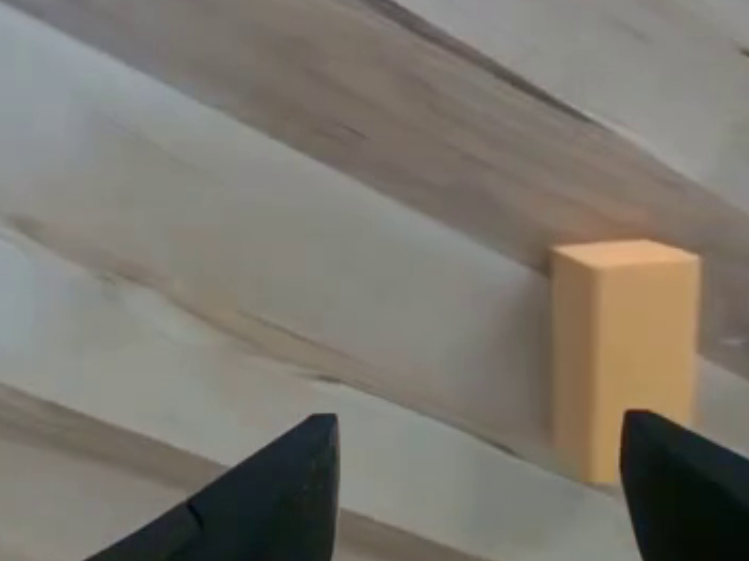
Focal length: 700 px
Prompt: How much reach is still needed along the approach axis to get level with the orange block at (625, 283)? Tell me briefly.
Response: Something like 7.1 cm.

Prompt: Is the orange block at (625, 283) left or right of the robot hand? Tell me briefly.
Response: Going by the photo, right.

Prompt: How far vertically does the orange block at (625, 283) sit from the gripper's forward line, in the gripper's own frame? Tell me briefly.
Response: 0.3 cm up in the tool frame.

